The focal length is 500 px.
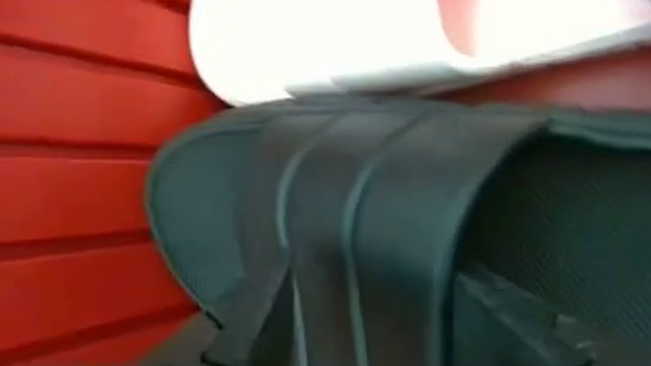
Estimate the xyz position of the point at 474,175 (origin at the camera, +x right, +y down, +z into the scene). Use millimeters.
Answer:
(27, -1, 92)

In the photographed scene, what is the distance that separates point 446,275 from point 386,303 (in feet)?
0.045

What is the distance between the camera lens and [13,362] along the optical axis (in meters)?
0.151

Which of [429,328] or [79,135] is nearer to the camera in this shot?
[429,328]

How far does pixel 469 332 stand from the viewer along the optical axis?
3.26 inches

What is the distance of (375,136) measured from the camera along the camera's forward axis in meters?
0.113

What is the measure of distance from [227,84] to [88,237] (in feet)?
0.243

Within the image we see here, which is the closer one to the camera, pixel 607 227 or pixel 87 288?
pixel 607 227

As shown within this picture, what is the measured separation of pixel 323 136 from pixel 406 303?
0.047 metres

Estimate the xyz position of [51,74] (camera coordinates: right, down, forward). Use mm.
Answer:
(-94, -37, 167)

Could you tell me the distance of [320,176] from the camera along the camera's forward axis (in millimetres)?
114

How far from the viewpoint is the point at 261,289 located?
83mm

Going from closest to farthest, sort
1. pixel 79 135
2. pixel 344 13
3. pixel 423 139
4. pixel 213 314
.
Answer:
pixel 213 314 < pixel 423 139 < pixel 344 13 < pixel 79 135

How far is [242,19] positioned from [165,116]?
54 millimetres

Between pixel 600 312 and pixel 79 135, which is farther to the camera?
pixel 79 135

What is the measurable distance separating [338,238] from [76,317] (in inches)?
4.47

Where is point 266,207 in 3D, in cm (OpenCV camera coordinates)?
(-1.5, 0.6, 12.7)

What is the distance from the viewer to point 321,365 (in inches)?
4.52

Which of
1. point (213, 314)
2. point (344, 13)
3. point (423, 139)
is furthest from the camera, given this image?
point (344, 13)

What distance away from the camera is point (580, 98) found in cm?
14.8

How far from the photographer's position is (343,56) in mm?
146

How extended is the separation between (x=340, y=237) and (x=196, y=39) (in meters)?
0.127

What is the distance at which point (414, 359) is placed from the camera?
96 millimetres
